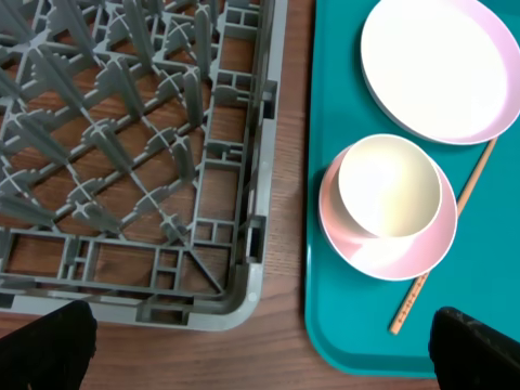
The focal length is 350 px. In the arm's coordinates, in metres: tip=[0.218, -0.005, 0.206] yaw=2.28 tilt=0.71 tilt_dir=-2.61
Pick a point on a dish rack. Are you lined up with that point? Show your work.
Dish rack: at (109, 248)
Where the gripper would land if it went straight down: (230, 298)
Error right in the picture ≈ -0.096 m
Error up in the picture ≈ 0.036 m
Picture right, in the arm's axes = (cos(yaw), sin(yaw)) = (cos(2.28), sin(2.28)) = (-0.651, 0.759)
Picture up, in the arm's axes = (-sin(yaw), cos(yaw)) = (-0.759, -0.651)
Move = error right × picture right + error up × picture up = -0.096 × (-0.651, 0.759) + 0.036 × (-0.759, -0.651) = (0.035, -0.096) m
Target = tip + move = (0.218, -0.005) + (0.035, -0.096) = (0.253, -0.101) m
Length of the move = √(0.035² + (-0.096)²) = 0.102 m
Lined up (within 0.02 m)? 0.102 ≥ 0.02, so no
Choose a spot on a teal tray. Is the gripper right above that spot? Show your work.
Teal tray: at (519, 275)
Where the gripper would land if it went straight down: (230, 298)
Error right in the picture ≈ 0.286 m
Error up in the picture ≈ 0.019 m
Picture right, in the arm's axes = (cos(yaw), sin(yaw)) = (cos(2.28), sin(2.28)) = (-0.651, 0.759)
Picture up, in the arm's axes = (-sin(yaw), cos(yaw)) = (-0.759, -0.651)
Move = error right × picture right + error up × picture up = 0.286 × (-0.651, 0.759) + 0.019 × (-0.759, -0.651) = (-0.201, 0.205) m
Target = tip + move = (0.218, -0.005) + (-0.201, 0.205) = (0.017, 0.200) m
Length of the move = √((-0.201)² + 0.205²) = 0.287 m
Lined up (within 0.02 m)? 0.287 ≥ 0.02, so no
